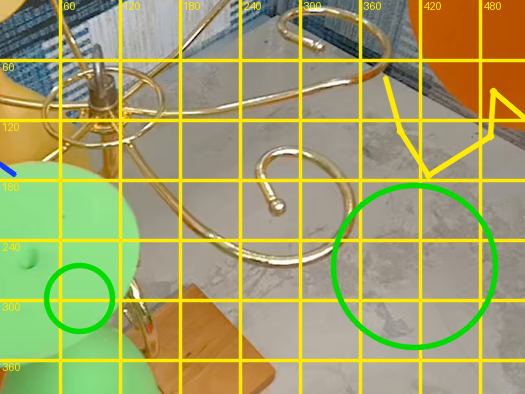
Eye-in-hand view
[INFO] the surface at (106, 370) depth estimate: 219 mm
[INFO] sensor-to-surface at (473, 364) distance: 543 mm
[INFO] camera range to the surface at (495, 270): 620 mm
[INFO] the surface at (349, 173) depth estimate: 704 mm
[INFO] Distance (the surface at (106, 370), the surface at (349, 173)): 521 mm
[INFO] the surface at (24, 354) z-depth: 141 mm
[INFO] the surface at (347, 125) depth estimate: 764 mm
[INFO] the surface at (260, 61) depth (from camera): 850 mm
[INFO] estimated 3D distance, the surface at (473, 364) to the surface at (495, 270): 115 mm
